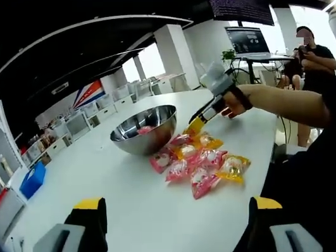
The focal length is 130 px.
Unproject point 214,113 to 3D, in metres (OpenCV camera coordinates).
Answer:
(0.116, -0.032, 0.323)

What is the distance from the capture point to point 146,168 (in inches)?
12.37

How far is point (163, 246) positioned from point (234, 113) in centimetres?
36.0

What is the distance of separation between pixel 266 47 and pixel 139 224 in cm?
119.6

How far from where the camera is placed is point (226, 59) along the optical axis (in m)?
2.355

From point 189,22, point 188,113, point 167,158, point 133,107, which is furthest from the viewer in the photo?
point 189,22

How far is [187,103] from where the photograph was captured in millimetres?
682

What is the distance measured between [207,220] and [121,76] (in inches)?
277.03

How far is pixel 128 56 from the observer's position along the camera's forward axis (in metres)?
5.663

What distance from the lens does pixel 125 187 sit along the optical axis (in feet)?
0.899

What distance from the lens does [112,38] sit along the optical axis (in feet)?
10.679

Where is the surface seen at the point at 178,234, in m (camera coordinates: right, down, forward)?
(0.012, 0.153, 0.143)

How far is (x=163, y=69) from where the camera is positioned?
16.955 feet

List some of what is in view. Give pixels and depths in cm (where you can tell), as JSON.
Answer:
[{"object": "standing person", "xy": [311, 51]}, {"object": "monitor", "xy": [247, 41], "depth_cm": 67.0}]

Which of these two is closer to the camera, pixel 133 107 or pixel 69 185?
pixel 69 185

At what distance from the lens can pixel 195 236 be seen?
5.19 inches

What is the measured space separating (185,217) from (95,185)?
0.905ft

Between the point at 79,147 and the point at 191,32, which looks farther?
the point at 191,32
